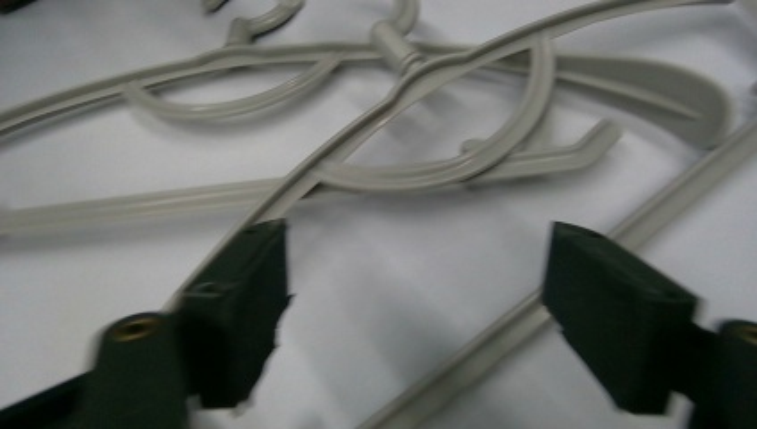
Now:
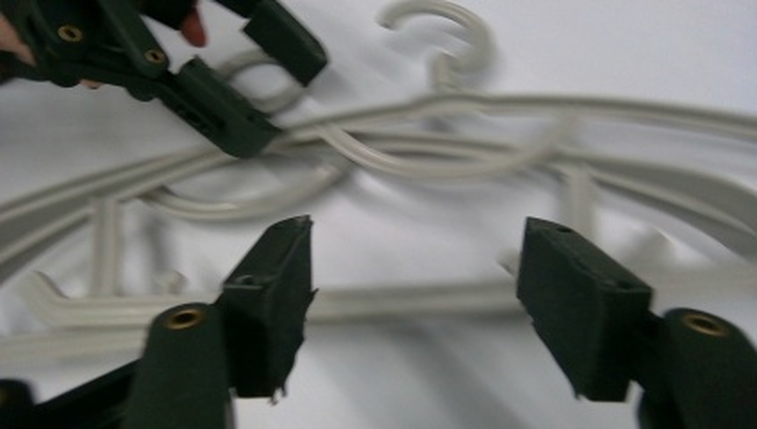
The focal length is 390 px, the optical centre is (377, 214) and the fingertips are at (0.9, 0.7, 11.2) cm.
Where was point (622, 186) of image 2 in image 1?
[576, 83]
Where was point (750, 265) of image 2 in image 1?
[700, 154]
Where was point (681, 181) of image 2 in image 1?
[632, 72]
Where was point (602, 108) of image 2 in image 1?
[570, 21]
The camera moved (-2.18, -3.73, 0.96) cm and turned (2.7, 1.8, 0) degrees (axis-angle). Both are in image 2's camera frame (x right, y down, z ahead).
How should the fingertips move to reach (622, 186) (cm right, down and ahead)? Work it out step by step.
Same point in image 1: (576, 83)
Lens distortion: small
Without the rotation = (576, 83) rotated by (-2.7, -1.8, 0) degrees = (558, 105)
Disparity in y = 105 - 186 = -81 px
Pixels from centre = 105 - 214 = -109 px
Depth = (focal length * move down - pixels from centre * move ahead) / disparity = (390 * (-3.73) - (-109) * 0.96) / (-81) = (-1454.7 - (-104.64)) / (-81) = -1350.06 / (-81) = 16.7 cm
Right of the camera = (x - centre x) * depth / focal length = (622 - 377) * 16.7 / 390 = 10.5 cm
Down from the camera = (y - centre y) * depth / focal length = (186 - 214) * 16.7 / 390 = -1.2 cm
From the fingertips = (right, down, depth) - fingertips = (10.5, -1.2, 16.7) - (0.9, 0.7, 11.2) = (9.6, -1.9, 5.5) cm
Would the fingertips close on that exact spot? no
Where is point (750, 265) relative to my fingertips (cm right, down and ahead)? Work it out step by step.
Same point in image 1: (700, 154)
Lens distortion: small
Without the rotation = (700, 154) rotated by (-2.7, -1.8, 0) degrees = (678, 174)
Disparity in y = 174 - 265 = -91 px
Pixels from centre = 174 - 214 = -40 px
Depth = (focal length * move down - pixels from centre * move ahead) / disparity = (390 * (-3.73) - (-40) * 0.96) / (-91) = (-1454.7 - (-38.4)) / (-91) = -1416.3 / (-91) = 15.6 cm
Right of the camera ≈ 15.1 cm
Down from the camera ≈ 2.1 cm
From the fingertips = (right, down, depth) - fingertips = (15.1, 2.1, 15.6) - (0.9, 0.7, 11.2) = (14.2, 1.4, 4.4) cm
Would the fingertips close on that exact spot? no
